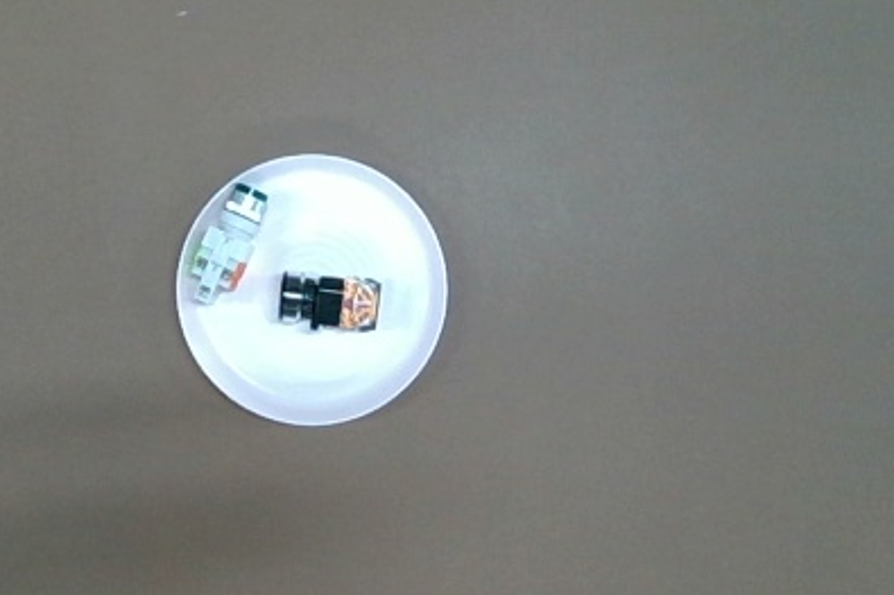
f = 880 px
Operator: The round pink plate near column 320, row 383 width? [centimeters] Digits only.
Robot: 18.7
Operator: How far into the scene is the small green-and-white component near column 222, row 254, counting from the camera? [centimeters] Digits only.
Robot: 57.9
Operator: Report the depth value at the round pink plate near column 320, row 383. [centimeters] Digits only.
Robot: 61.7
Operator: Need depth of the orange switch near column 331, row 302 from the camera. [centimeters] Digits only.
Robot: 58.8
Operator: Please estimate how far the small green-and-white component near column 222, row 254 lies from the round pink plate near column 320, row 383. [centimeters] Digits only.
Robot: 11.5
